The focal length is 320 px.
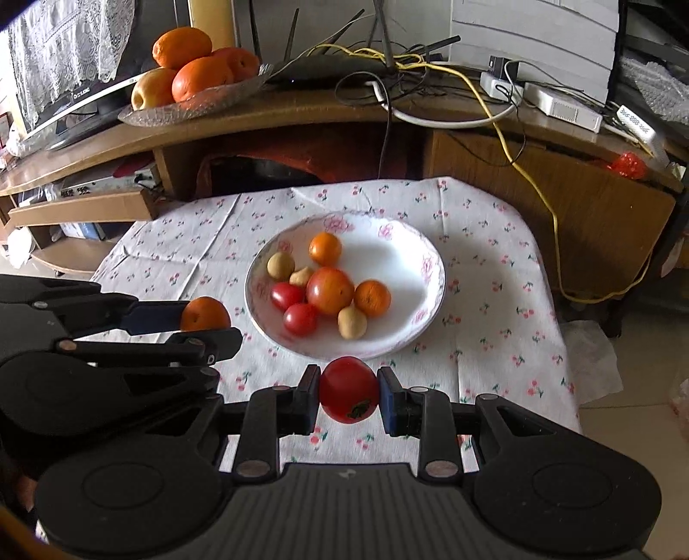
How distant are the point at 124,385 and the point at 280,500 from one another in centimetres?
6.5

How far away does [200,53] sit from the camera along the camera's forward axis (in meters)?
0.333

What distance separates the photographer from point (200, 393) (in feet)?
0.325

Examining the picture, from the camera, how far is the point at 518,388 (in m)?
0.233

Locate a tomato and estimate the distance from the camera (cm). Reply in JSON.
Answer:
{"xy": [349, 390], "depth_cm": 12.9}

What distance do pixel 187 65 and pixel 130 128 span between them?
0.217m

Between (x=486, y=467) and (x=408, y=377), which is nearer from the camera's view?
(x=486, y=467)

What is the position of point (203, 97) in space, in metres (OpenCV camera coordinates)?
(-0.173, -0.245, 0.304)

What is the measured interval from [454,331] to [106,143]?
59.1 cm

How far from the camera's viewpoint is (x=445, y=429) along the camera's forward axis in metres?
0.073

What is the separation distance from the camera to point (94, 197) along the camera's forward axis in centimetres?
41.6

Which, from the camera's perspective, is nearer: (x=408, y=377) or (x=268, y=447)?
(x=268, y=447)

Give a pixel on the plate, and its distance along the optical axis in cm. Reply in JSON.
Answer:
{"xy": [424, 297], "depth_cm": 27.9}

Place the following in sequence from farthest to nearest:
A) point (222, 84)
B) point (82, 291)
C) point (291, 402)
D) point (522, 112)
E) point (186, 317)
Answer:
1. point (522, 112)
2. point (222, 84)
3. point (186, 317)
4. point (82, 291)
5. point (291, 402)

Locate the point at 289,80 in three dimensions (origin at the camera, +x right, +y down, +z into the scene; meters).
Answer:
(-0.088, -0.334, 0.404)

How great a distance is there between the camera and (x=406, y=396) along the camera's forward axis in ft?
0.340

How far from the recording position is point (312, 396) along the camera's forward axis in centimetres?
11.0

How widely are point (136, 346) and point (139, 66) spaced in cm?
70.7

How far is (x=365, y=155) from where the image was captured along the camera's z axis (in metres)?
0.483
